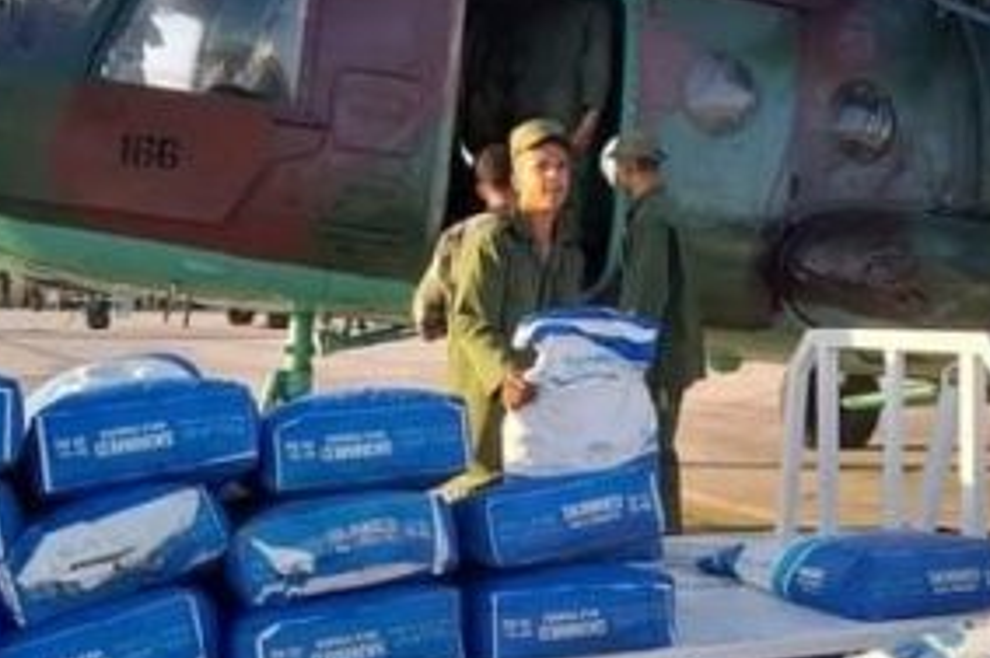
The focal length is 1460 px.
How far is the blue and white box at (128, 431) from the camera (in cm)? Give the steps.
Endpoints: (25, 448), (260, 421)
Actual size ≈ 41.3 cm
Size in the image = sqrt((260 - 25)^2 + (448 - 421)^2) = 237 px
Depth = focal length * actual size / size in the image = 1460 * 41.3 / 237 = 254.4 cm
